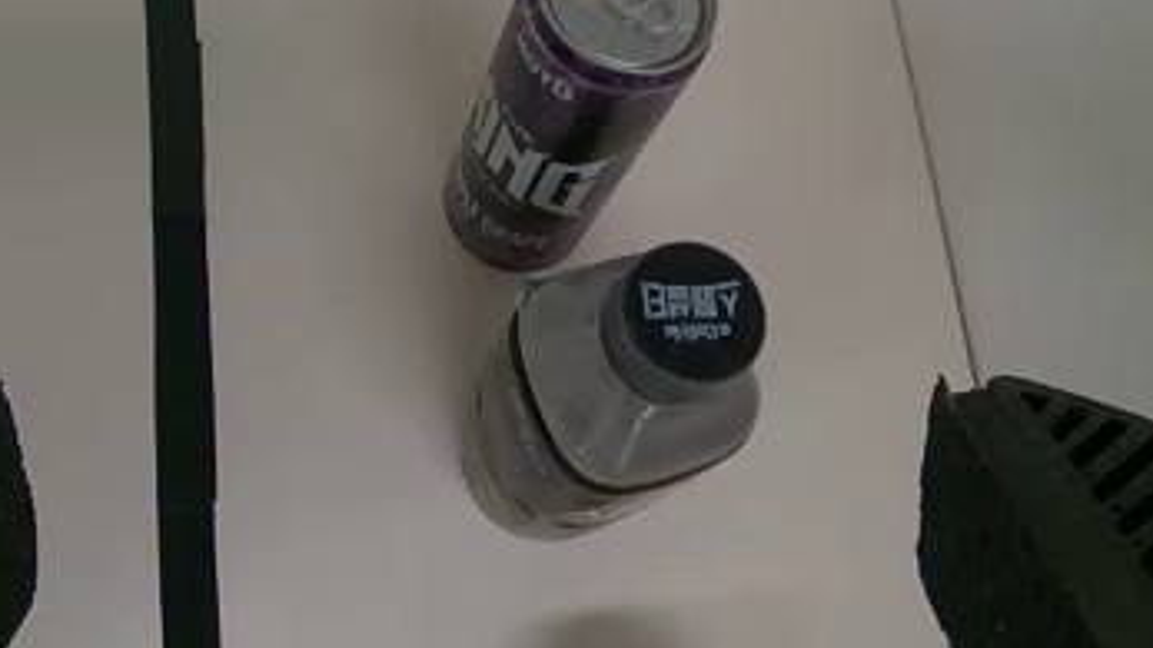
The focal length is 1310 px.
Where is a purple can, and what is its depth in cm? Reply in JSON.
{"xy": [609, 24], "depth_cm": 36.8}
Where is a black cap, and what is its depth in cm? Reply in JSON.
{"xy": [682, 314], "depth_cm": 33.0}
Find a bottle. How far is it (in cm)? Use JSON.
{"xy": [616, 390], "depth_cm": 34.3}
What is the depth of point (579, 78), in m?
0.369
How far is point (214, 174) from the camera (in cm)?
48.2
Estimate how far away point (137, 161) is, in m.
0.476
